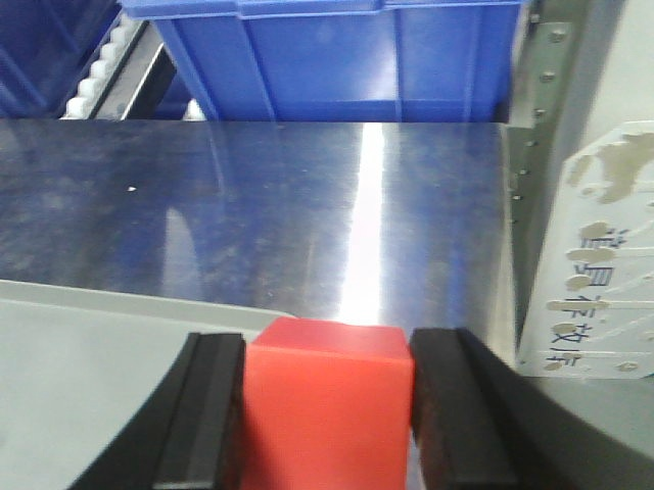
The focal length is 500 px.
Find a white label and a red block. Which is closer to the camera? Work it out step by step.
White label: at (603, 255), depth ~ 83.6 cm
Red block: at (327, 403), depth ~ 9.8 cm
Compare the depths: 9.8 < 83.6
Closer to the camera: red block
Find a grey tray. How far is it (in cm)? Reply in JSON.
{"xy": [92, 327], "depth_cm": 39.6}
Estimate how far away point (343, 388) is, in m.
0.097
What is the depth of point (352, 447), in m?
0.098
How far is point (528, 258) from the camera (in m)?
0.923
